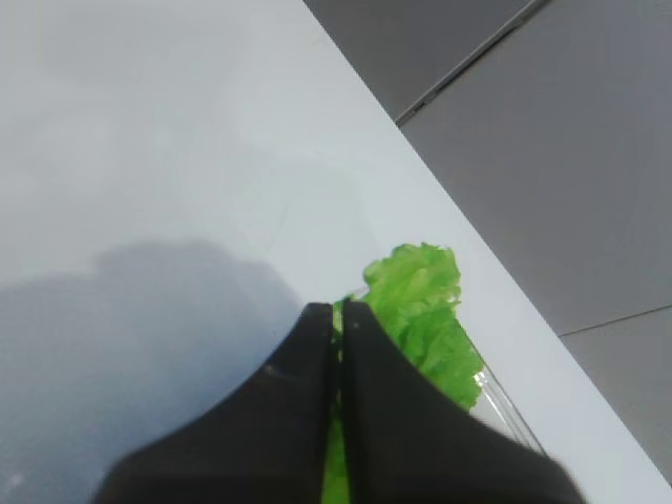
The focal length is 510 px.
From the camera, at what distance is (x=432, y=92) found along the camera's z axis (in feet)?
2.09

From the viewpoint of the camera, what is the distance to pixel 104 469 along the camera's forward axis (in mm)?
175

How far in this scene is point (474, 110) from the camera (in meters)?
0.62

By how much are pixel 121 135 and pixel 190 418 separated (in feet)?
0.41

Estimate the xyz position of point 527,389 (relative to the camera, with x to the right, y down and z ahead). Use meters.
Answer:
(0.115, 0.094, 0.316)

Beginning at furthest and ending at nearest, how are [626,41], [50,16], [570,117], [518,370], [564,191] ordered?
[564,191], [570,117], [626,41], [518,370], [50,16]

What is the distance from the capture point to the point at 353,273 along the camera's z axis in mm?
271

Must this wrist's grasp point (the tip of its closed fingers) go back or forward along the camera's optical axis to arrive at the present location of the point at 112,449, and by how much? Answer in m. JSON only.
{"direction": "forward", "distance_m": 0.056}

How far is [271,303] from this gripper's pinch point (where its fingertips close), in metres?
0.12

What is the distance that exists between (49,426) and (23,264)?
5.8 cm

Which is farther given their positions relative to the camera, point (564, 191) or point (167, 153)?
point (564, 191)

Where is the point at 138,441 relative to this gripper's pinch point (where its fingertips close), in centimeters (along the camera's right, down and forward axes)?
(-7.1, 4.8, 6.1)

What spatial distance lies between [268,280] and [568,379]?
0.23 metres

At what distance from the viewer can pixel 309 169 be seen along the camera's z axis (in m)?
0.28

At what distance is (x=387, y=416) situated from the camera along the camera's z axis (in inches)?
2.75

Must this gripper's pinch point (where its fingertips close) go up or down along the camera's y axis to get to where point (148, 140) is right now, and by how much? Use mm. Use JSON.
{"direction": "up", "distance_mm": 68}

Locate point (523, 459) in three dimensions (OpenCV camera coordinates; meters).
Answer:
(0.020, 0.025, 0.057)

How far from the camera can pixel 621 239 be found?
617 mm

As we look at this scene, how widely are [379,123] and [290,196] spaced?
9.9 cm

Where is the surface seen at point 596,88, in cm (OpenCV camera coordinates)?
(26.7, -15.3, 53.5)

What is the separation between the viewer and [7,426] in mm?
164

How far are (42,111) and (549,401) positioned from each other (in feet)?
1.04

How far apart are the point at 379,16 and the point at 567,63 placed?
230 mm

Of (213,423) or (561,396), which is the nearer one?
(213,423)

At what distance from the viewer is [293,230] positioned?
0.26m

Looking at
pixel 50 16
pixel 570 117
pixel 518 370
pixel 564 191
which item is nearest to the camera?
pixel 50 16
